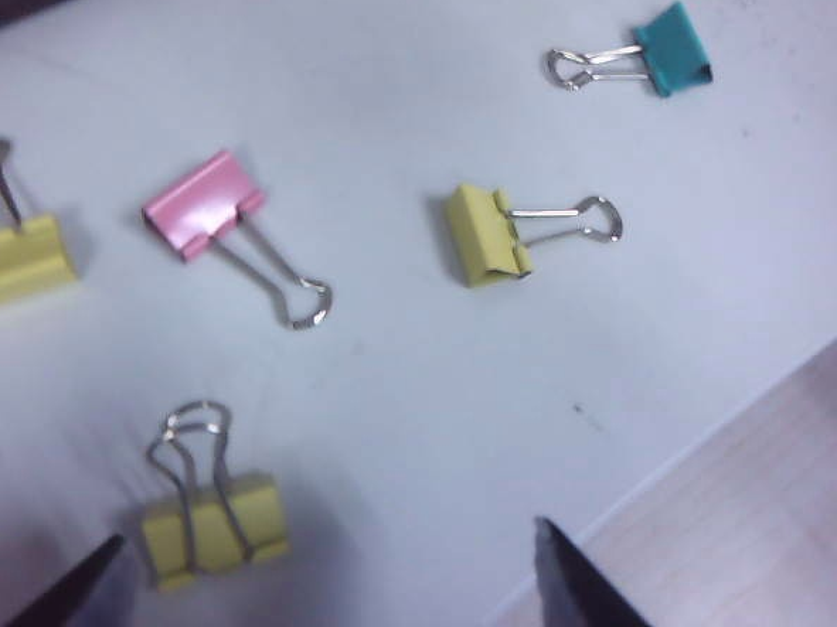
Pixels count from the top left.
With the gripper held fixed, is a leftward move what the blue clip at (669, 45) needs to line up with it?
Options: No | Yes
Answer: Yes
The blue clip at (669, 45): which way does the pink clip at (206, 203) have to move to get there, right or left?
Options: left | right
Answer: right
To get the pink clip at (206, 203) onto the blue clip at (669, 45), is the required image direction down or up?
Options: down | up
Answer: up
